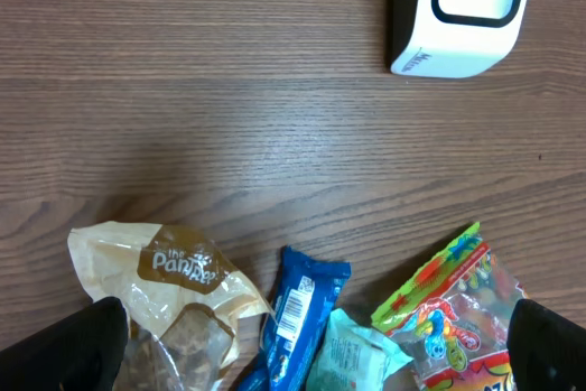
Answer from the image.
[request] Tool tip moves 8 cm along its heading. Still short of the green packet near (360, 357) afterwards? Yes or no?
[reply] Yes
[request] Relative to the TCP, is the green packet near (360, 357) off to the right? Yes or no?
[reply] Yes
